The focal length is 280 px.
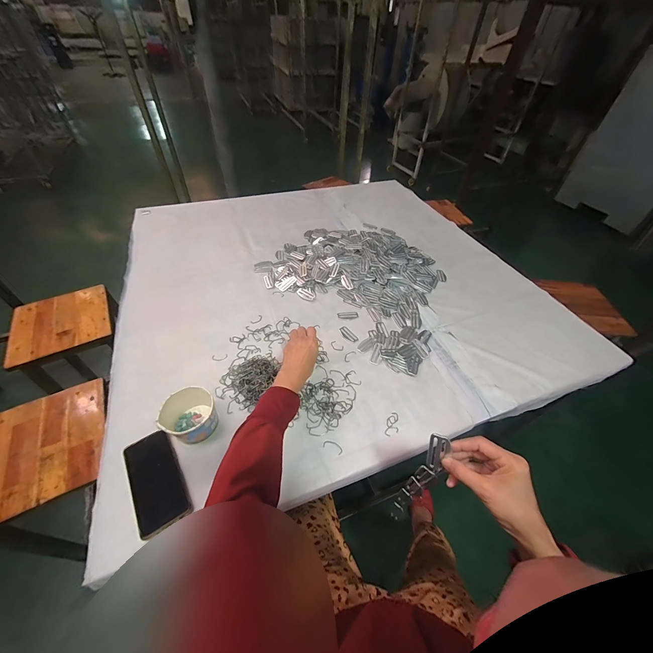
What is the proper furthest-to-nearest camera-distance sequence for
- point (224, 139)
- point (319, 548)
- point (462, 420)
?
point (224, 139), point (462, 420), point (319, 548)

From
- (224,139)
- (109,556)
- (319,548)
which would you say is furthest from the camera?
(224,139)

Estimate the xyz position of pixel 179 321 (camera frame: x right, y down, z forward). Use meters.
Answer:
(-0.392, -0.014, 0.753)

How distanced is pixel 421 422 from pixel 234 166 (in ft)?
8.675

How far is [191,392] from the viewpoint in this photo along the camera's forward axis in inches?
23.83

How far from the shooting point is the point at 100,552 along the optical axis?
42.5 centimetres

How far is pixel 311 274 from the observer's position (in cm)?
89.0

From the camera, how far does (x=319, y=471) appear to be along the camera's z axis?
514mm

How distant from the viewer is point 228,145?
2328mm

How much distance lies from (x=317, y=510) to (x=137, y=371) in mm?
495

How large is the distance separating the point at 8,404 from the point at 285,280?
165.9cm

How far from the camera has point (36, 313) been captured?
0.981 meters

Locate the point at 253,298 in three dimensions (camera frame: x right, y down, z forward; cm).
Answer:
(-21.6, -8.4, 83.5)

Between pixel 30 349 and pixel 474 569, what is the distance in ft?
5.415

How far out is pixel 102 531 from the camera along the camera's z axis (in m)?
0.440

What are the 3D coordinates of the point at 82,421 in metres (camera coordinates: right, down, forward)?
(-0.635, 0.246, 0.734)

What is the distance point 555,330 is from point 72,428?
4.238 feet

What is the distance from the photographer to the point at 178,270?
902 millimetres

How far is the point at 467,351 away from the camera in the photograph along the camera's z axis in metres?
0.724

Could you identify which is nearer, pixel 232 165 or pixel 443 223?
pixel 443 223

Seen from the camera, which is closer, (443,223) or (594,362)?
(594,362)

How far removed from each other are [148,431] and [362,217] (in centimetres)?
103.6

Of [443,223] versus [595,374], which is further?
[443,223]
